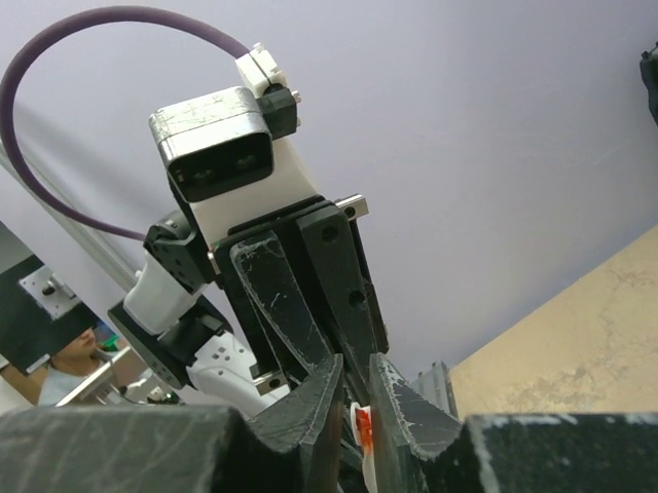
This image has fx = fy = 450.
Question: How far off is the point at (78, 43) from whoever took this picture?
Answer: In this image, the depth of the point at (78, 43) is roughly 685 millimeters.

Question: What is the distance between the camera and the point at (595, 163)?
Answer: The distance between the lens and the point at (595, 163) is 619 millimeters.

Question: How far is the point at (550, 223) from where the picture was taken?
Answer: Relative to the camera, the point at (550, 223) sits at a depth of 651 millimeters.

Question: What's the camera's distance to the point at (417, 179)?
Answer: From the viewpoint of this photo, the point at (417, 179) is 669 millimeters away.

Question: Distance of the point at (397, 286) from camera < 300 millimeters?
Answer: No.

Question: Is it the point at (560, 382) or the point at (509, 108) that's closer to the camera?
Answer: Between the point at (560, 382) and the point at (509, 108), the one more in the foreground is the point at (560, 382).

Question: Roughly how far is the point at (560, 382) from the point at (550, 223) in the actual scene?
Answer: Measured in 3D, the distance from the point at (560, 382) to the point at (550, 223) is 254 millimeters.

